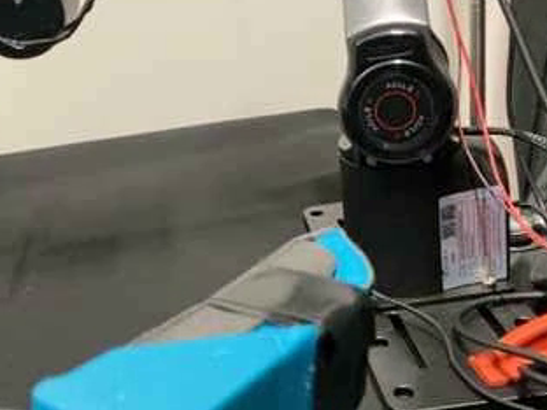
### Point (418, 242) or point (539, 407): which one is nearer the camera? Reply in plain English.
Should be point (539, 407).

### Straight-line distance, point (211, 120) to point (207, 251)? Reply in plain English.
Estimated: 319 millimetres.

### how far away is point (207, 251) from the camera in this shot
Reply in plain English.
Depth: 567 millimetres.

